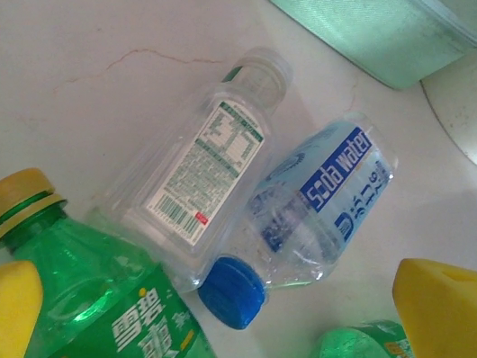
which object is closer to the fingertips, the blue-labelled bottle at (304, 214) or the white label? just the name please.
The white label
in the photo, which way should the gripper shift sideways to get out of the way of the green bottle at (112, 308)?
Right
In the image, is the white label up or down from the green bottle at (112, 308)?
Up
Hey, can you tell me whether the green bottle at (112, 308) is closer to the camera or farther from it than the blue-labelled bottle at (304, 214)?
Closer
